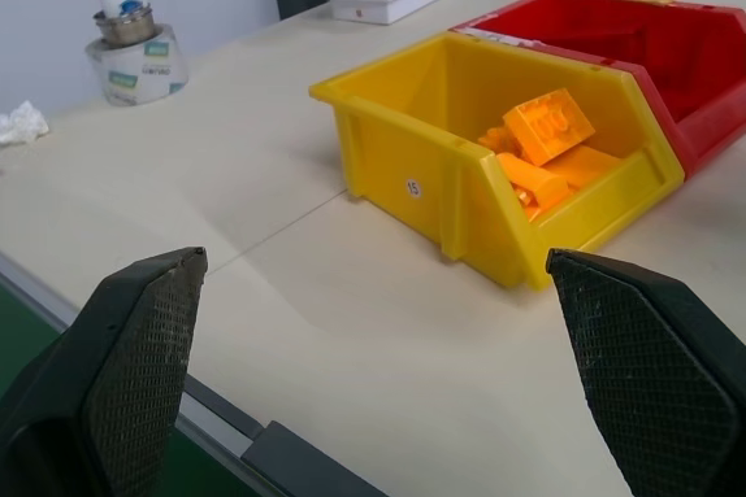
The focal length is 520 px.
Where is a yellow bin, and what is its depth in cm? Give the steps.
Location: (426, 184)
Edges: (379, 206), (644, 98)
Size in pixels = √((644 - 379)² + (206 - 98)²) = 286 px
Real size ≈ 15.4 cm
Depth = focal length × real size / size in pixels = 520 × 15.4 / 286 = 28.0 cm
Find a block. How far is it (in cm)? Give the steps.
Location: (547, 123)
Edges: (534, 100), (564, 151)
Size in pixels = √((564 - 534)² + (151 - 100)²) = 59 px
Real size ≈ 3.1 cm
Depth = focal length × real size / size in pixels = 520 × 3.1 / 59 = 27.3 cm
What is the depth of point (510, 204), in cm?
22.1
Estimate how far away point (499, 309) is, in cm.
24.7
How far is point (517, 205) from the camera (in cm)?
22.1
